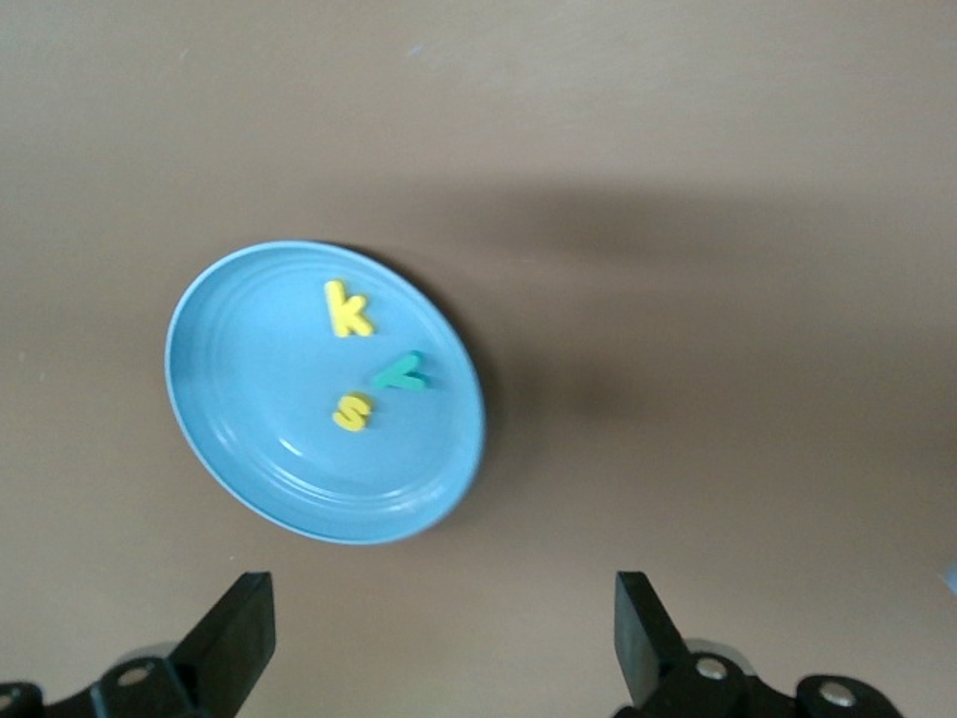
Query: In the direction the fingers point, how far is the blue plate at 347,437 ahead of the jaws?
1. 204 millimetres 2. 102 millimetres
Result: 1.
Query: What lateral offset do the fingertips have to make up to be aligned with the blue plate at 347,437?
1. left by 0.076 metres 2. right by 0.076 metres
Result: 1.
